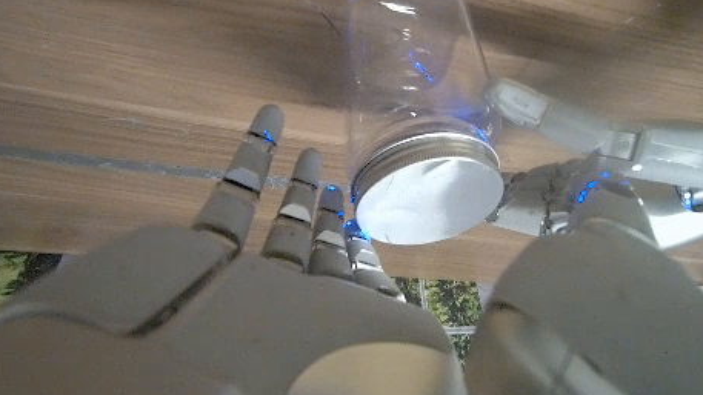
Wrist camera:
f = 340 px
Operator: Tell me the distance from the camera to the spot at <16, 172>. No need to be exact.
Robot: The estimated depth of the spot at <16, 172> from the camera is 41 cm.
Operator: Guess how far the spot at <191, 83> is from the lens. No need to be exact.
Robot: The depth at the spot at <191, 83> is 30 cm.
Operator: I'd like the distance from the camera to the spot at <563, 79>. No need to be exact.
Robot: The spot at <563, 79> has a depth from the camera of 27 cm.
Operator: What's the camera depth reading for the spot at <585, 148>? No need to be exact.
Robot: Measured from the camera, the spot at <585, 148> is 17 cm away.
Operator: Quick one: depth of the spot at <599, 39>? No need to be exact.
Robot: The range from the camera to the spot at <599, 39> is 24 cm.
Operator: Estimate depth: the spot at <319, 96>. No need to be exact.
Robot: Looking through the camera, the spot at <319, 96> is about 31 cm away.
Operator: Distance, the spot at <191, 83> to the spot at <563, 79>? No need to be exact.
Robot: The actual distance between the spot at <191, 83> and the spot at <563, 79> is close to 31 cm.
